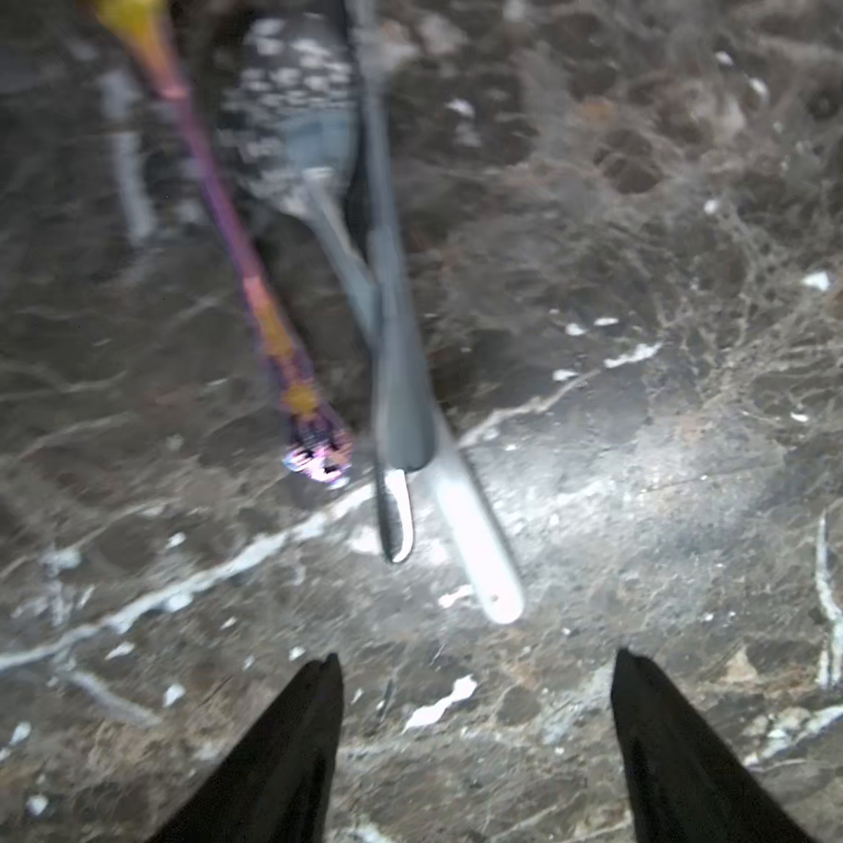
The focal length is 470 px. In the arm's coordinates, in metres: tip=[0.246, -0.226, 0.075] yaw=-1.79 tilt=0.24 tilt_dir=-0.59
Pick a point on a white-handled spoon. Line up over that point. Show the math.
White-handled spoon: pixel (474, 525)
Spot straight below the gripper: (453, 530)
Error right in the image ≈ 0.006 m
Error up in the image ≈ 0.001 m
Image right, in the arm's axes = (cos(yaw), sin(yaw)) = (cos(-1.79), sin(-1.79)) = (-0.217, -0.976)
Image up, in the arm's axes = (-sin(yaw), cos(yaw)) = (0.976, -0.217)
Move = error right * image right + error up * image up = 0.006 * (-0.217, -0.976) + 0.001 * (0.976, -0.217) = (0.000, -0.006) m
Target = tip + move = (0.246, -0.226) + (0.000, -0.006) = (0.246, -0.232) m
Distance to move = sqrt(0.000^2 + (-0.006)^2) = 0.006 m
Lined up to begin with (within 0.02 m)? 0.006 < 0.02, so yes
